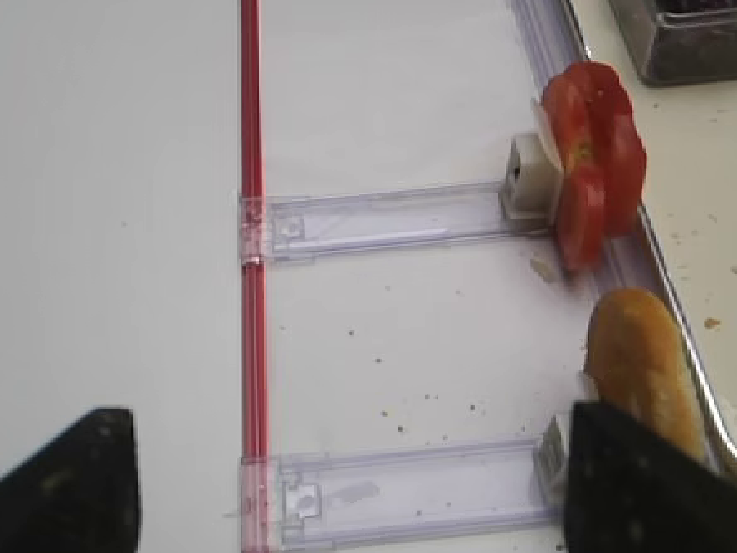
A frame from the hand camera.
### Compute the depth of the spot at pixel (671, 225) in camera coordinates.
40 centimetres.

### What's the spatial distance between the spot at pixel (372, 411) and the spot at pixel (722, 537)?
28 centimetres.

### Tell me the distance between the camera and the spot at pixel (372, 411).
35 centimetres.

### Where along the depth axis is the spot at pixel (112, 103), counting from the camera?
46 centimetres.

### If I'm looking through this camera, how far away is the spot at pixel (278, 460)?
34 centimetres.

